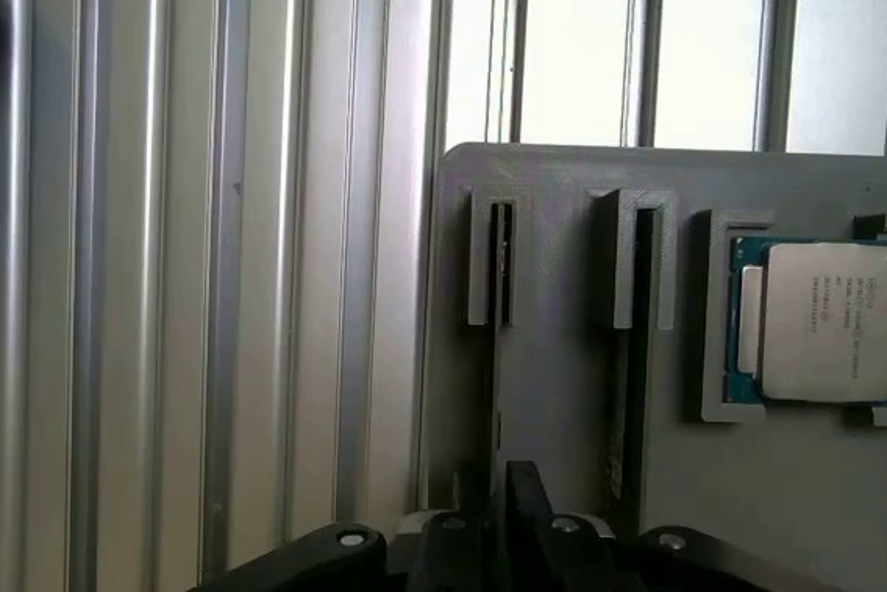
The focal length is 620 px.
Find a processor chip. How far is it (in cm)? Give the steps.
Pixel: (833, 311)
Edges: (829, 402), (837, 245)
Size in pixels = sqrt((837 - 829)^2 + (402 - 245)^2) = 157 px
Real size: about 4.2 cm
Distance = focal length * real size / size in pixels = 620 * 4.2 / 157 = 16.6 cm
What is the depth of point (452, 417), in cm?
18.2
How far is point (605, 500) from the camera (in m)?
0.178
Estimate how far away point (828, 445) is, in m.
0.178
